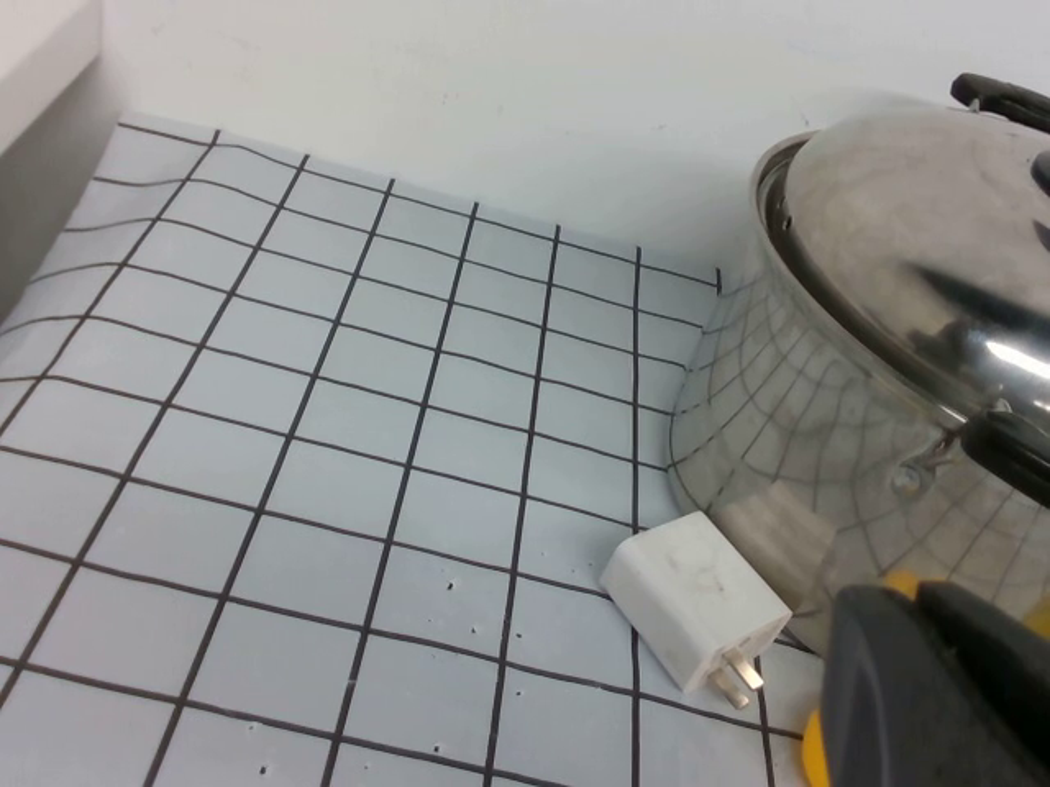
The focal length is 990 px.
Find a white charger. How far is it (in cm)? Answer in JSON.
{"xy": [698, 599], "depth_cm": 36.5}
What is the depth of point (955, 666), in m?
0.091
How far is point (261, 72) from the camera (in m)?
0.559
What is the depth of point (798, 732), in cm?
36.6
